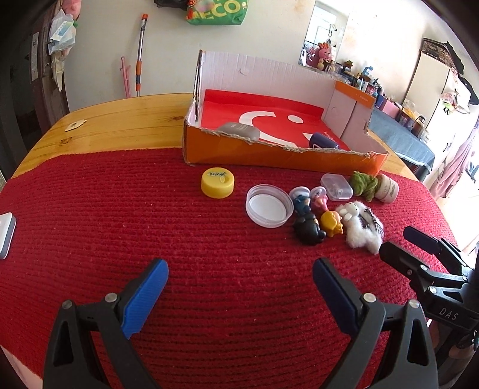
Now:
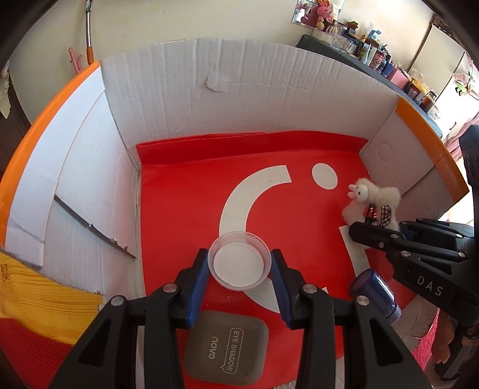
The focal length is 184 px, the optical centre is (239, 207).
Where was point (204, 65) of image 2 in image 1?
[240, 63]
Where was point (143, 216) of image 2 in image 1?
[203, 112]
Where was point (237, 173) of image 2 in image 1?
[249, 110]
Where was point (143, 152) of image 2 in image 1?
[208, 93]
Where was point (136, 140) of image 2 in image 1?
[207, 87]
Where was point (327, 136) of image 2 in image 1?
[296, 103]
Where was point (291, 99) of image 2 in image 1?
[274, 81]
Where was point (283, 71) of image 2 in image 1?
[270, 69]
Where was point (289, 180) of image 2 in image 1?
[274, 116]
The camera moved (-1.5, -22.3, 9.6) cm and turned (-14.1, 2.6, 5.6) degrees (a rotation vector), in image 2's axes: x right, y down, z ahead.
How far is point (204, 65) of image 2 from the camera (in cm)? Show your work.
In image 1: (240, 63)
Lens distortion: too large to triangulate
Depth by eye ~ 9.1 cm
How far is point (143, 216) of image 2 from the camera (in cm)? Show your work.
In image 1: (203, 112)
Lens distortion: too large to triangulate
Depth by eye ~ 13.2 cm
